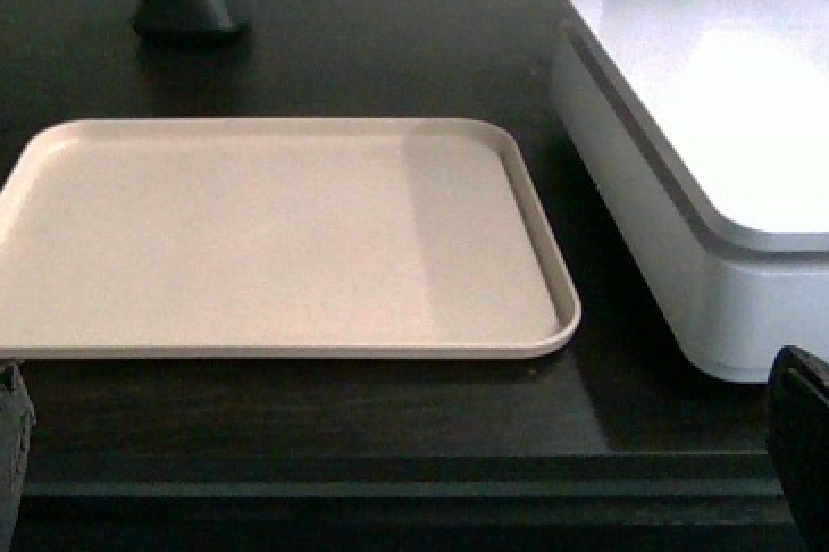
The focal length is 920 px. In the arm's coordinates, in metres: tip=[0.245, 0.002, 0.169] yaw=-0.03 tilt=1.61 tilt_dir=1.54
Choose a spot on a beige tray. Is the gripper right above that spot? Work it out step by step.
Beige tray: pixel (182, 237)
Where the gripper would land: below the picture
Gap right in the picture: about -0.075 m
Gap up in the picture: about 0.345 m
Picture right, in the arm's axes = (cos(yaw), sin(yaw)) = (cos(-0.03), sin(-0.03)) = (1.000, -0.030)
Picture up, in the arm's axes = (-sin(yaw), cos(yaw)) = (0.030, 1.000)
Move = gap right * picture right + gap up * picture up = -0.075 * (1.000, -0.030) + 0.345 * (0.030, 1.000) = (-0.065, 0.347) m
Target = tip + move = (0.245, 0.002) + (-0.065, 0.347) = (0.180, 0.349) m
Distance to move = sqrt((-0.065)^2 + 0.347^2) = 0.353 m
Lined up (within 0.02 m)? 0.353 >= 0.02, so no
